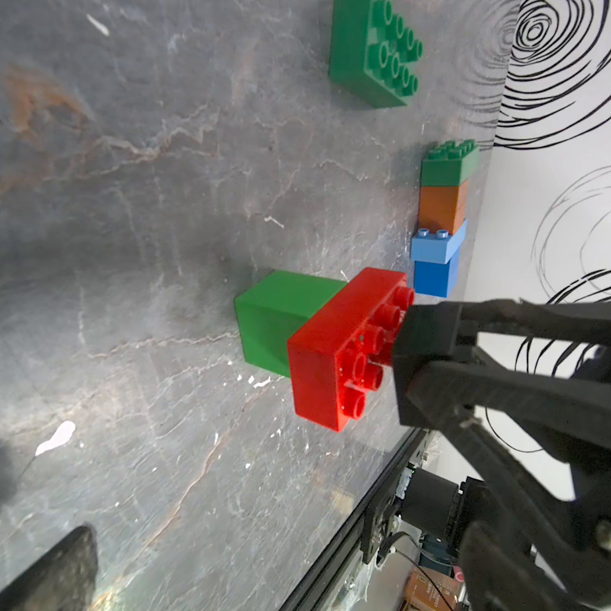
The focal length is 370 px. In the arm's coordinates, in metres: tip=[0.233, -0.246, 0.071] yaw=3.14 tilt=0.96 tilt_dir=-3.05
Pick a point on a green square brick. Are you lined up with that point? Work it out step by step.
Green square brick: pixel (452, 162)
Spot straight below the gripper: (127, 443)
Offset right in the image ≈ 0.294 m
Offset up in the image ≈ 0.084 m
Image right, in the arm's axes = (cos(yaw), sin(yaw)) = (cos(3.14), sin(3.14)) = (-1.000, 0.002)
Image up, in the arm's axes = (-sin(yaw), cos(yaw)) = (-0.002, -1.000)
Move = offset right × image right + offset up × image up = 0.294 × (-1.000, 0.002) + 0.084 × (-0.002, -1.000) = (-0.294, -0.083) m
Goal = tip + move = (0.233, -0.246) + (-0.294, -0.083) = (-0.061, -0.329) m
Distance to move = √((-0.294)² + (-0.083)²) = 0.305 m
Lined up (within 0.02 m)? 0.305 ≥ 0.02, so no
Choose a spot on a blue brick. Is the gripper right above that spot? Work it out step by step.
Blue brick: pixel (433, 247)
Spot straight below the gripper: (127, 443)
Offset right in the image ≈ 0.289 m
Offset up in the image ≈ 0.019 m
Image right, in the arm's axes = (cos(yaw), sin(yaw)) = (cos(3.14), sin(3.14)) = (-1.000, 0.002)
Image up, in the arm's axes = (-sin(yaw), cos(yaw)) = (-0.002, -1.000)
Move = offset right × image right + offset up × image up = 0.289 × (-1.000, 0.002) + 0.019 × (-0.002, -1.000) = (-0.289, -0.018) m
Goal = tip + move = (0.233, -0.246) + (-0.289, -0.018) = (-0.056, -0.264) m
Distance to move = √((-0.289)² + (-0.018)²) = 0.290 m
Lined up (within 0.02 m)? 0.290 ≥ 0.02, so no
